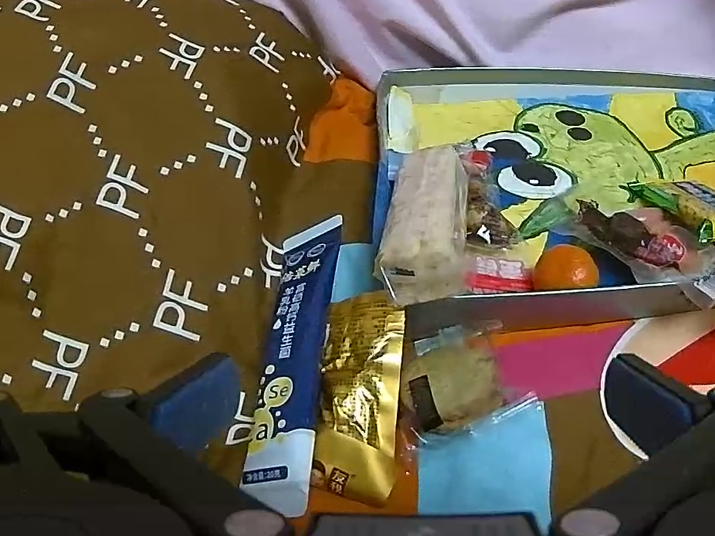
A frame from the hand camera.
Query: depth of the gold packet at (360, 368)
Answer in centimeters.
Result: 25.8
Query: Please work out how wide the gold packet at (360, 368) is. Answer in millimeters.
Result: 36
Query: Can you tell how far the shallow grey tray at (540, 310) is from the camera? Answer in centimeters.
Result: 29.2
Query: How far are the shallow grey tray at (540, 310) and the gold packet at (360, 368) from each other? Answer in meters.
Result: 0.098
